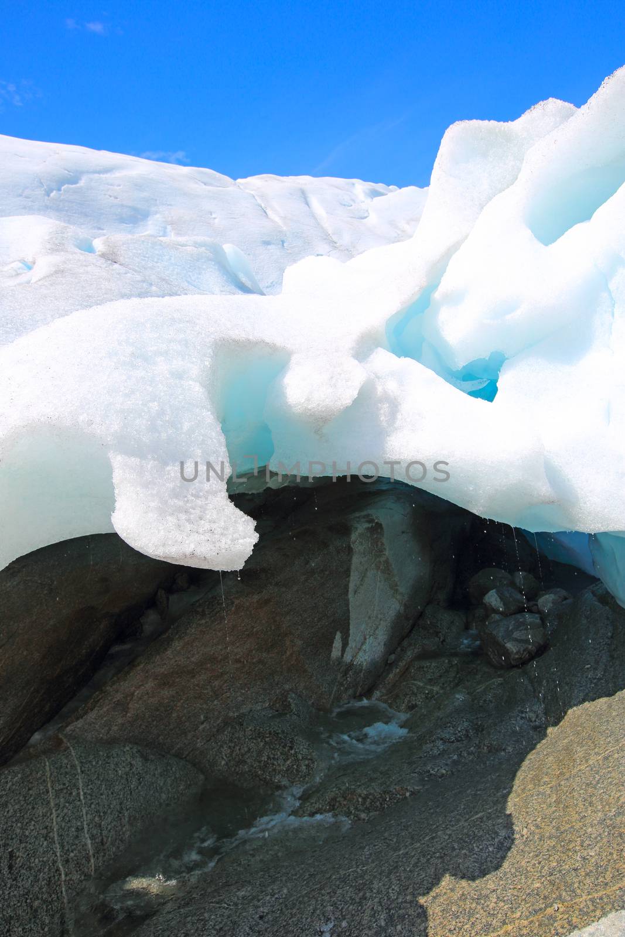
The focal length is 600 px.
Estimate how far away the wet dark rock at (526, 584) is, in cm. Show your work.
Edges: (515, 572), (536, 597)
Physical size ≈ 26.9 cm
Size in pixels = √((536 − 515)² + (597 − 572)²) = 33 px
Depth = focal length × physical size / size in pixels = 600 × 26.9 / 33 = 489.1 cm
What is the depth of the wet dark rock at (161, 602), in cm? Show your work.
Edges: (162, 588), (161, 619)
Physical size ≈ 20.6 cm
Size in pixels = √((162 − 161)² + (619 − 588)²) = 31 px
Depth = focal length × physical size / size in pixels = 600 × 20.6 / 31 = 398.7 cm
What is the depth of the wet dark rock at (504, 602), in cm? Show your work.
Edges: (482, 602), (525, 602)
Physical size ≈ 32.4 cm
Size in pixels = 525 − 482 = 43 px
Depth = focal length × physical size / size in pixels = 600 × 32.4 / 43 = 452.1 cm
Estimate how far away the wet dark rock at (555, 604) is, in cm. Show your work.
Edges: (537, 610), (569, 595)
Physical size ≈ 26.2 cm
Size in pixels = √((569 − 537)² + (610 − 595)²) = 35 px
Depth = focal length × physical size / size in pixels = 600 × 26.2 / 35 = 449.1 cm
